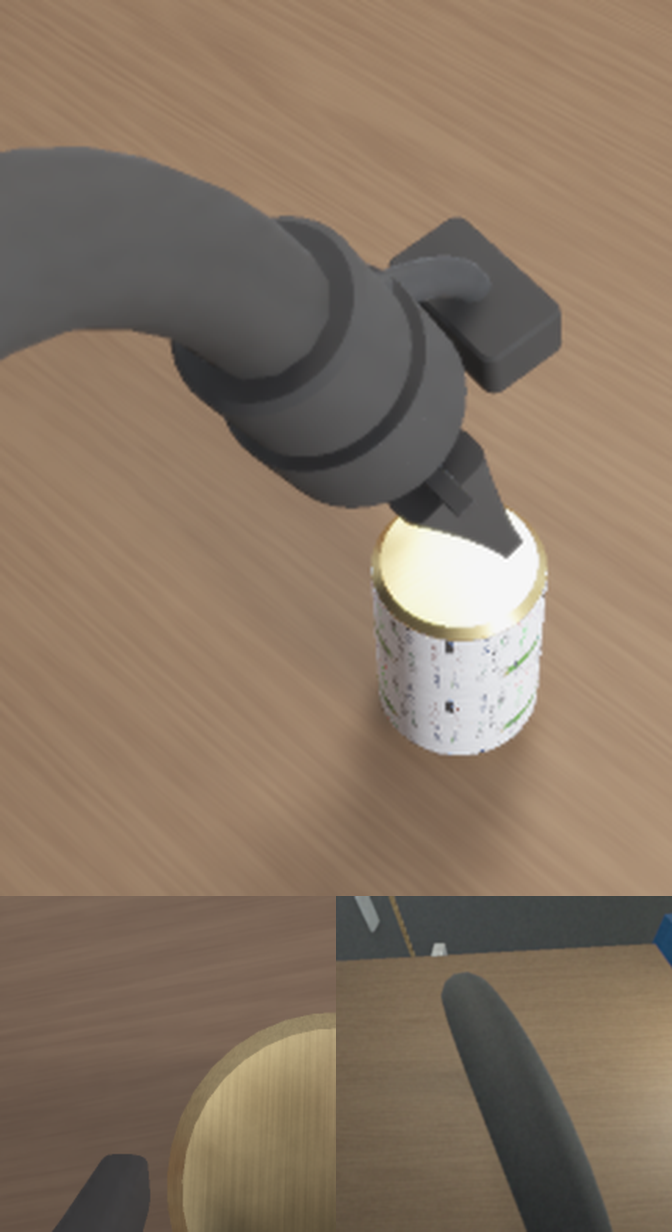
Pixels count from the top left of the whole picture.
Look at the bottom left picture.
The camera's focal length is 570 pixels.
How far is the spot at 158,1054 from where the picture was taken (cm)?

23.8

the depth at the spot at 72,951 (cm)?

24.7

What is the depth value of the spot at 333,1083 (cm)?

11.8

Report the point-to-point distance between the spot at 72,951 and the spot at 309,1041. Give it in cm.

15.2

need distance the spot at 158,1054 to the spot at 329,1137
Give it in cm.

12.8

